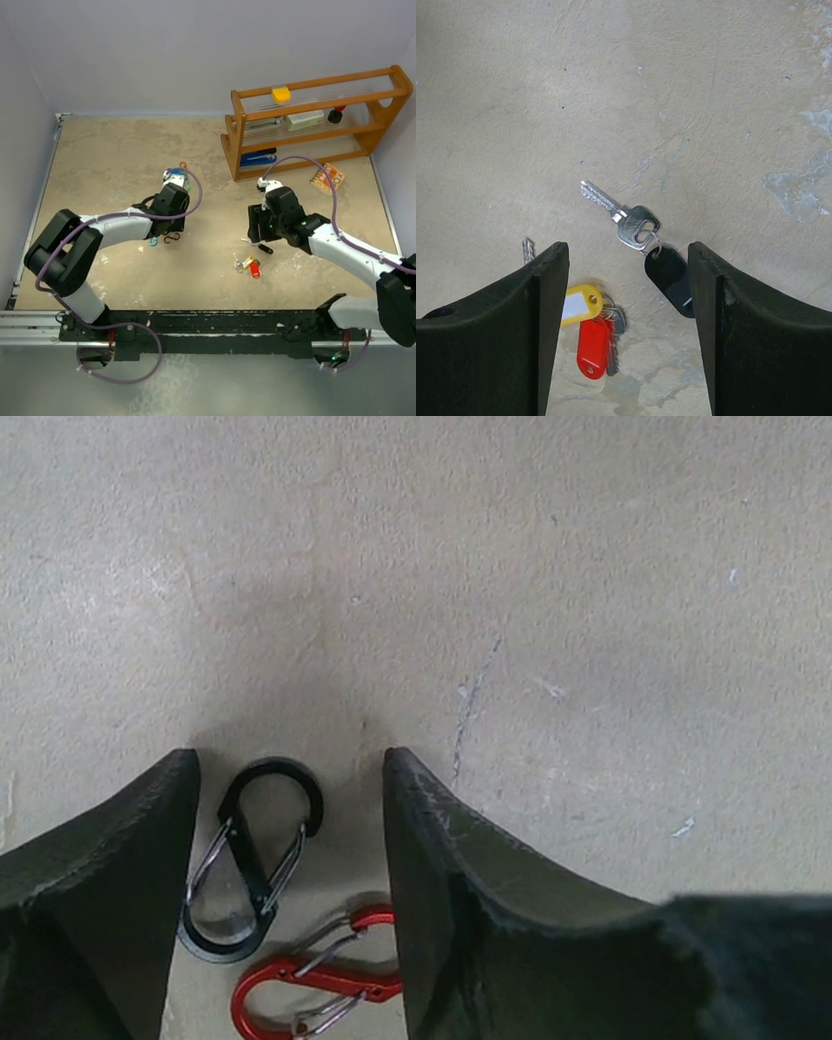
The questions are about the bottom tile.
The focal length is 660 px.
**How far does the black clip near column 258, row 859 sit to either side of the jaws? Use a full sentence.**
Lining my fingers up with the black clip near column 258, row 859 takes a sideways move of 0.008 m to the left.

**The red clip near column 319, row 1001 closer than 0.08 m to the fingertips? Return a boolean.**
True

